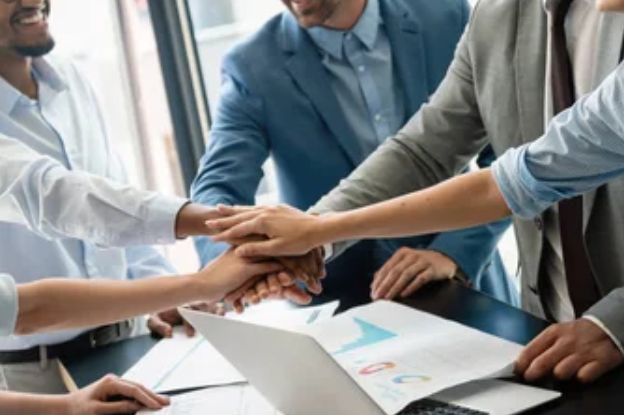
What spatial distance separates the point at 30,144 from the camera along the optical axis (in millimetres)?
2763

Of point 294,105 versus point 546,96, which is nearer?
point 546,96

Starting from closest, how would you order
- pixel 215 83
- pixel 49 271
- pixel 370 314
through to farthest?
pixel 370 314, pixel 49 271, pixel 215 83

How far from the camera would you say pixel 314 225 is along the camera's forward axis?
241 centimetres

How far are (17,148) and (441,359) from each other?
114cm

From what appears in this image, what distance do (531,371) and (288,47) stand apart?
1.37 m

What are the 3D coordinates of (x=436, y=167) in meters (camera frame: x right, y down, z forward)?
(0.27, -0.09, 2.65)

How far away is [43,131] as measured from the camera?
2.80 meters

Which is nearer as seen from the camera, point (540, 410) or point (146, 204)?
point (540, 410)

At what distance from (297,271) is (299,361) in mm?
816

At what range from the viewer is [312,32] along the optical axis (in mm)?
2942

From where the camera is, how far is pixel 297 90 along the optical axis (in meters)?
2.90

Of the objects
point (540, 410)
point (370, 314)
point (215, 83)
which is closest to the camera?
point (540, 410)

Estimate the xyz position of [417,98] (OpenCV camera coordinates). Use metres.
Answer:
(0.25, -0.26, 2.94)

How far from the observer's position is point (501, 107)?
243 centimetres

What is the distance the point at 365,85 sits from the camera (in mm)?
2933

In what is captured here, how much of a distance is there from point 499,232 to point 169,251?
5.55ft

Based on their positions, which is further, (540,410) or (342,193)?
(342,193)

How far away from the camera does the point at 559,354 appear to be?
1.78m

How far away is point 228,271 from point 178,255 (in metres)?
1.81

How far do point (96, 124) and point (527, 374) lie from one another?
1533 millimetres

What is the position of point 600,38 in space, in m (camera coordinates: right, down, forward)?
(0.51, -0.30, 2.18)

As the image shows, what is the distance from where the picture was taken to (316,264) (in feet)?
8.08
